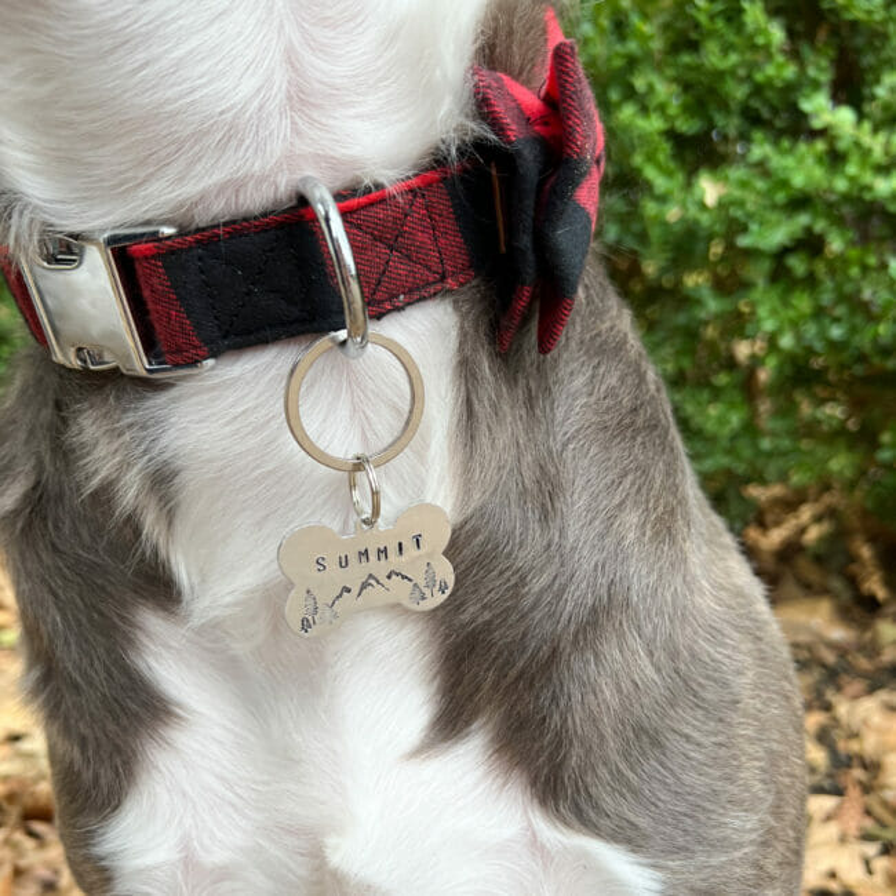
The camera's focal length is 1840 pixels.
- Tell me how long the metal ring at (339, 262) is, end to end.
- Maybe 3.8 centimeters.
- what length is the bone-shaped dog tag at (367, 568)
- Probably 3.7 centimeters.
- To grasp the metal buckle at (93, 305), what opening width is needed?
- Probably around 3.5 centimeters.
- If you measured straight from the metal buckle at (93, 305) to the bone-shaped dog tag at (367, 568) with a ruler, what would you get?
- Approximately 8.6 centimeters.
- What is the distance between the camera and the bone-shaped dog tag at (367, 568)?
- Roughly 42.3 centimeters from the viewpoint.
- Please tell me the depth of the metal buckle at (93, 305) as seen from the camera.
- The metal buckle at (93, 305) sits about 41.2 centimeters away.
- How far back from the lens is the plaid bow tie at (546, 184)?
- About 42.3 centimeters.
